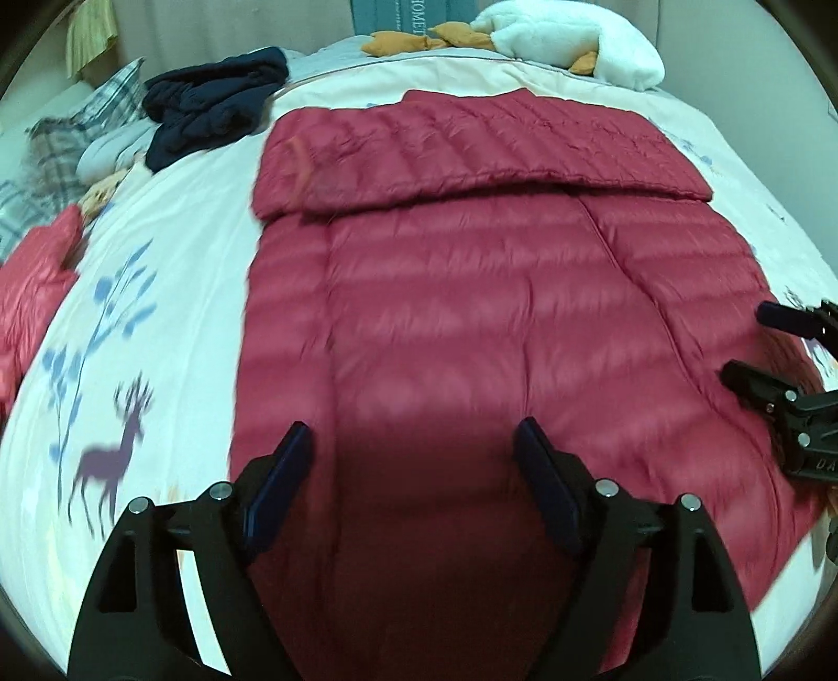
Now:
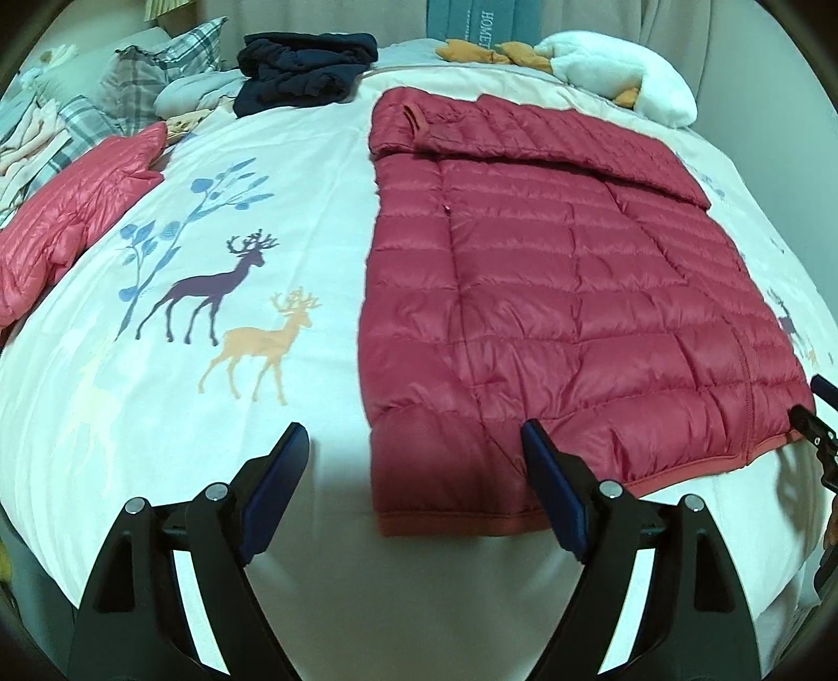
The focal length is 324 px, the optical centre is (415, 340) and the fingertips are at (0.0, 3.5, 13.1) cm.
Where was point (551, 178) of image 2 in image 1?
[498, 216]
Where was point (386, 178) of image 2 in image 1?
[258, 276]
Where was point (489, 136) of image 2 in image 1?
[399, 169]
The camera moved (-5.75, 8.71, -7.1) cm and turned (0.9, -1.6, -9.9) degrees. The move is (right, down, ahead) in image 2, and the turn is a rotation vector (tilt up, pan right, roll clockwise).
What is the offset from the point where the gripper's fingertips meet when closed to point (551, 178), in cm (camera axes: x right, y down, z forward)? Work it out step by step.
Same point in image 1: (498, 216)
Lens distortion: too large to triangulate
Depth: about 24.8 cm
Right of the camera: about 12.4 cm
Down from the camera: about -14.7 cm
Offset = (right, down, depth) - fingertips = (12.4, -14.7, 24.8) - (0.0, 3.5, 13.1) = (12.4, -18.2, 11.7) cm
Between the fingers? no
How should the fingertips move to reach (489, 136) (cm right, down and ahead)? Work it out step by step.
Same point in image 1: (399, 169)
Lens distortion: too large to triangulate
Depth: about 25.5 cm
Right of the camera: about 7.0 cm
Down from the camera: about -19.2 cm
Offset = (right, down, depth) - fingertips = (7.0, -19.2, 25.5) - (0.0, 3.5, 13.1) = (7.0, -22.7, 12.4) cm
Between the fingers? no
